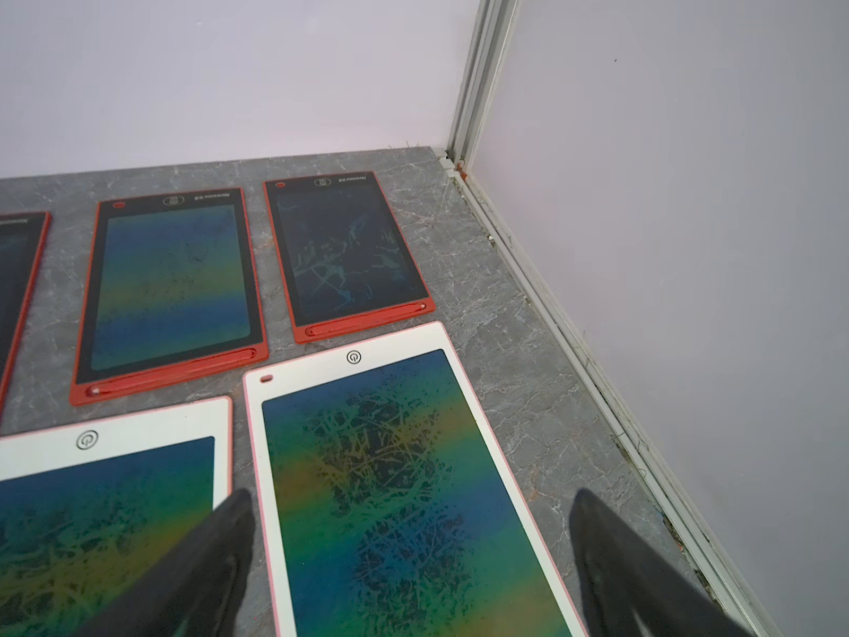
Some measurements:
Looking at the writing tablet @ (350,273), how wide is it, in centimetres? Tell me briefly. -> The physical width of the writing tablet @ (350,273) comes out to 14.6 cm.
What depth would a depth sensor at the camera report for the writing tablet @ (350,273), in centimetres? Tell me briefly. -> The writing tablet @ (350,273) has a depth from the camera of 39.5 cm.
